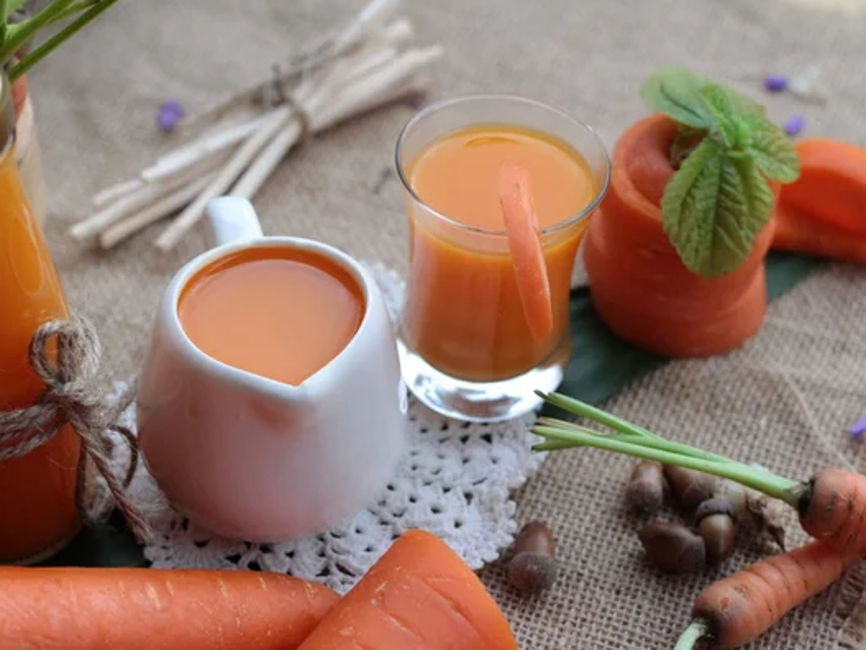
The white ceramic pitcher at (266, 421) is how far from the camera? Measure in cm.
52.0
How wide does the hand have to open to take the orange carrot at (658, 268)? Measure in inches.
2.9
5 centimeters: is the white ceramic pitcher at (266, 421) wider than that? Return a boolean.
true
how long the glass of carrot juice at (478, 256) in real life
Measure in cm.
10.7
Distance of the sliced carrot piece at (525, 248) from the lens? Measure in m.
0.549
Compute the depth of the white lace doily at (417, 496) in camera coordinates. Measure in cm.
58.5
